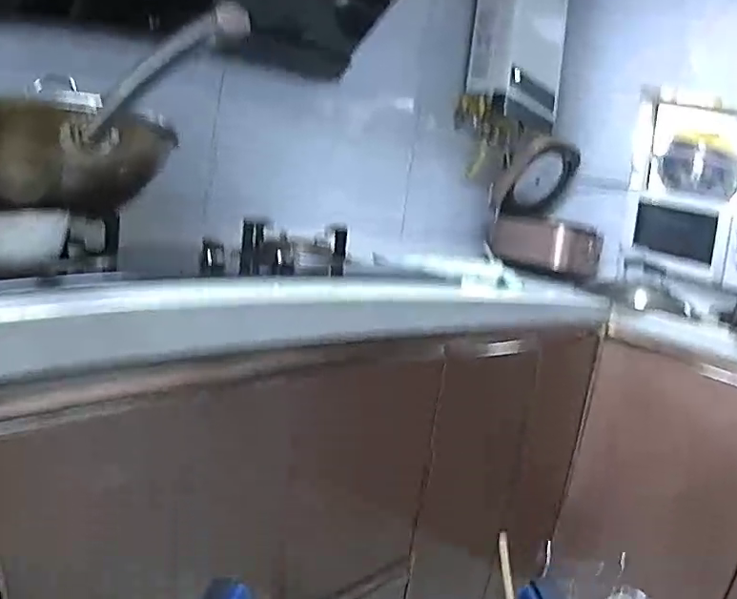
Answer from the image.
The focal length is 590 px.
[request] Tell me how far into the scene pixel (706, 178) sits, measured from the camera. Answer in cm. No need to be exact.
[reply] 151 centimetres.
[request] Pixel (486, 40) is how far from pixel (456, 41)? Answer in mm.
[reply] 84 millimetres.
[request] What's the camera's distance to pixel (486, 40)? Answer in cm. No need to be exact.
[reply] 152 centimetres.
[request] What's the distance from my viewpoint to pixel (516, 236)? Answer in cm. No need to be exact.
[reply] 163 centimetres.
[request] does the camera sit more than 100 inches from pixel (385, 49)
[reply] No.
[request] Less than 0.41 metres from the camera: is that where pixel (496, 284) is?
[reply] No.
